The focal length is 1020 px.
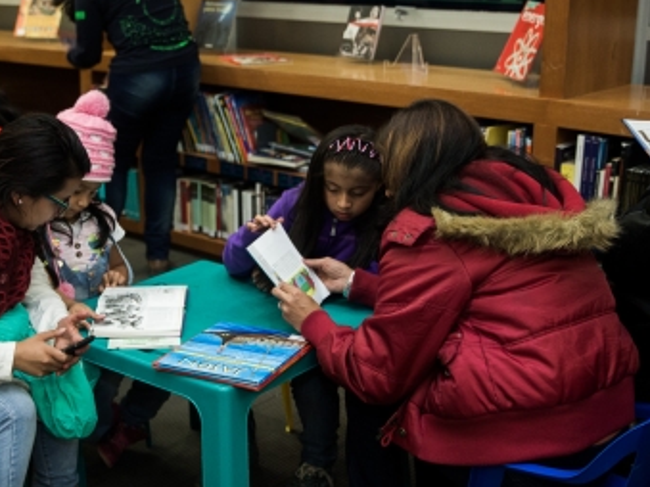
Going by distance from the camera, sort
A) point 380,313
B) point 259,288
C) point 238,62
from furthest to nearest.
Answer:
point 238,62, point 259,288, point 380,313

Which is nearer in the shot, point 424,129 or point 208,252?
point 424,129

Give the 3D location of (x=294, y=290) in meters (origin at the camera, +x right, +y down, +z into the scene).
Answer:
(-0.07, 0.10, 2.23)

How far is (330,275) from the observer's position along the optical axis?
240cm

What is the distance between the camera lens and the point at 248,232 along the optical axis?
8.16 feet

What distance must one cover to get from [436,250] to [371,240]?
1.80 ft

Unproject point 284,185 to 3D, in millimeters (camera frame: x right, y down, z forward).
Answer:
(-175, -253, 4430)

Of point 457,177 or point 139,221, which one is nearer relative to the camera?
point 457,177

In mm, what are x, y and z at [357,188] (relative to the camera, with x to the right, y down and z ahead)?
(77, -131, 2464)

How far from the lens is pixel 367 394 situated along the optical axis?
2.03m

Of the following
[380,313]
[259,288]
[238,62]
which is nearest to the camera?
[380,313]

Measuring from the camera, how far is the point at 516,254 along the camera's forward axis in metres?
1.95

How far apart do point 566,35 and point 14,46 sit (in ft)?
10.5

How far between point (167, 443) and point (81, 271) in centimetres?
68

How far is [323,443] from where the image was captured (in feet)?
8.68

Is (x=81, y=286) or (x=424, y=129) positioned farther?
(x=81, y=286)

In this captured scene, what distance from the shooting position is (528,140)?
3710 millimetres

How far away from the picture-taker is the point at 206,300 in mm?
2396

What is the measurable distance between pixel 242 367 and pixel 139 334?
0.28 meters

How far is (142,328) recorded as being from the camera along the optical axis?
7.10 feet

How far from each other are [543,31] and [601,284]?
5.91 feet

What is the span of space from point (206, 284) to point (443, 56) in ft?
7.66

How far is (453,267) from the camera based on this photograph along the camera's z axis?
195 cm
